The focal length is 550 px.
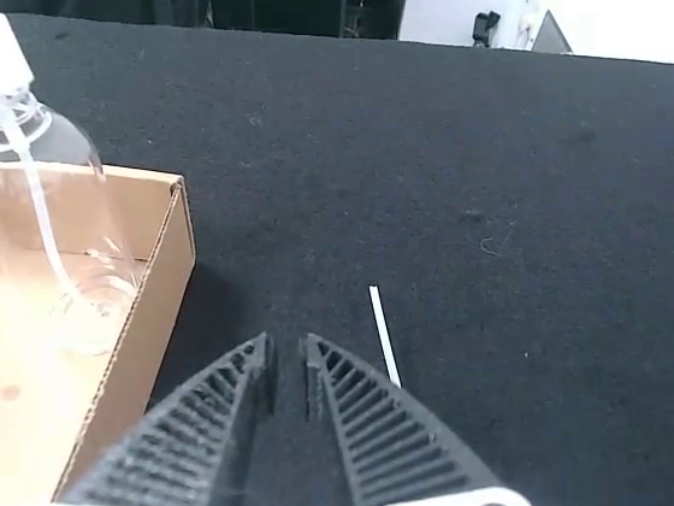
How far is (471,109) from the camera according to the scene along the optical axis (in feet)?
1.187

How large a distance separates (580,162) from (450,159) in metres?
0.078

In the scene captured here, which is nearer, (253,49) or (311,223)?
(311,223)

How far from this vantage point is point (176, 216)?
0.758 feet

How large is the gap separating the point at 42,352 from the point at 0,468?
1.94 inches

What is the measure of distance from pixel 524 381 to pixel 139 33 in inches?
13.69

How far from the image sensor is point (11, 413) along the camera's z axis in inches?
8.45

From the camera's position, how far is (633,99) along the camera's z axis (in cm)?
37.9

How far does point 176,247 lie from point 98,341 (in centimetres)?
5.3

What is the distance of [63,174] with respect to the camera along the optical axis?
0.166 metres

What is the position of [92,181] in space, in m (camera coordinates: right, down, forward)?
(-0.080, -0.023, 0.175)

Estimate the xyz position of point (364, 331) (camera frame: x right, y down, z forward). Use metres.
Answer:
(0.012, 0.036, 0.249)

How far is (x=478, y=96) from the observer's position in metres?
0.371

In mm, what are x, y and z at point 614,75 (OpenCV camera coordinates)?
(197, -126, 396)

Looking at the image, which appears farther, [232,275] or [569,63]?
[569,63]

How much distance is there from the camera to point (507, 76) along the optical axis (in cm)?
38.8

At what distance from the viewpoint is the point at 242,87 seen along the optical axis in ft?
1.178

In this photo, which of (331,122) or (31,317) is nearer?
(31,317)

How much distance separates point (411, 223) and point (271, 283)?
8.4 centimetres

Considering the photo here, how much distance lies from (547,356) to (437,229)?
0.084m

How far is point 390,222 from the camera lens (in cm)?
29.3
